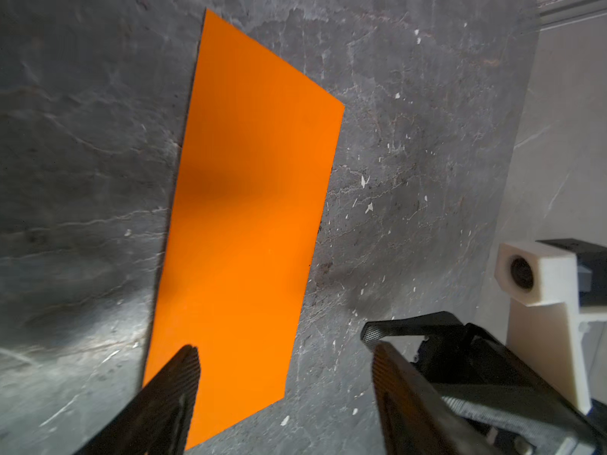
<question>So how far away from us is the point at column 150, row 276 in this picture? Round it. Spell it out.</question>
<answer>eleven centimetres</answer>
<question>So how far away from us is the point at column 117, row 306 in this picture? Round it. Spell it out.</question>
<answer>ten centimetres</answer>
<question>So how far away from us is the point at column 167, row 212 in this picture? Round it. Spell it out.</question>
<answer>eleven centimetres</answer>
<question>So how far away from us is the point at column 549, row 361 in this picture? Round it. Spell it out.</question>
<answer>seventeen centimetres</answer>
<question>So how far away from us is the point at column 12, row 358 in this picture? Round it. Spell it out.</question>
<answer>eight centimetres</answer>
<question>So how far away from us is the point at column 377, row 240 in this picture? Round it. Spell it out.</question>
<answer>twenty-four centimetres</answer>
